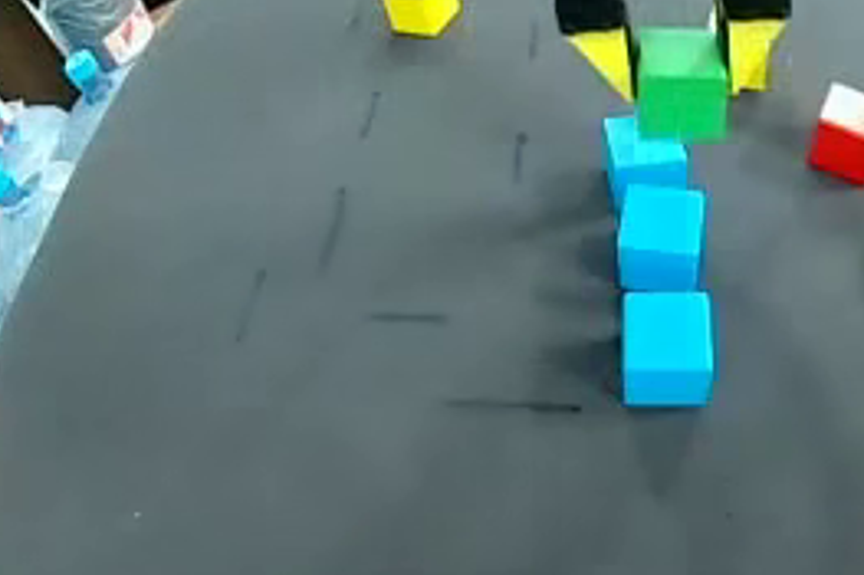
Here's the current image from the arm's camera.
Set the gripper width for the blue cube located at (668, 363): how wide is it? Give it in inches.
about 1.1 in

